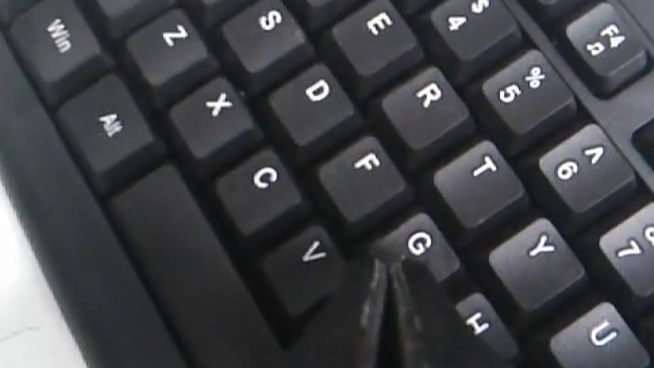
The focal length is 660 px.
how much further forward from the jaw tips to the keyboard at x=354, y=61
Approx. 3.7 cm.
How much should the claw move across and up or down to aim at the keyboard?
Move 0.6 cm to the left and 4.3 cm up to align with the keyboard.
